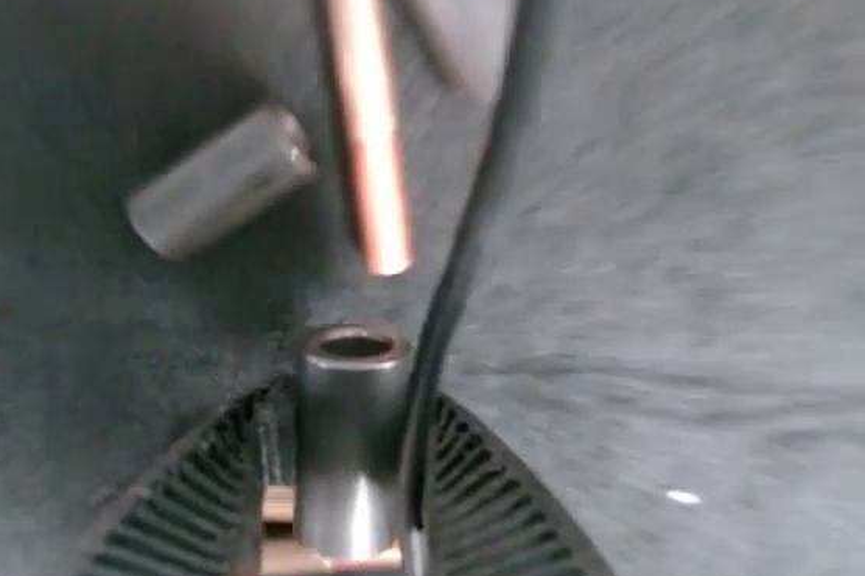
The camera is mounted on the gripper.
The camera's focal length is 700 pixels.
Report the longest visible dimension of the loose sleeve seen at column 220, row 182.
I'd put the loose sleeve seen at column 220, row 182 at 4.4 centimetres.
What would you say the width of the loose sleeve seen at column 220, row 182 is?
About 1.9 centimetres, judging by the image.
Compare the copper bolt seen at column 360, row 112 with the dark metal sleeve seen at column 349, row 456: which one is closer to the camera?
The dark metal sleeve is nearer.
